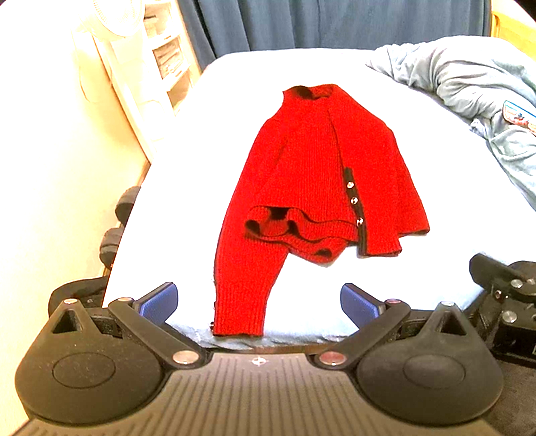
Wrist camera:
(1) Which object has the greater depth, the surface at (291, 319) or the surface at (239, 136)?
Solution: the surface at (239, 136)
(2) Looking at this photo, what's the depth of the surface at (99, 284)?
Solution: ~54.4 cm
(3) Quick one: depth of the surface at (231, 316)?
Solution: ~33.7 cm
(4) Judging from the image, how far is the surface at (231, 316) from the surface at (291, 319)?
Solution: ~8.4 cm
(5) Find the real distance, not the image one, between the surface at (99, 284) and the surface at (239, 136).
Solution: ~54.7 cm
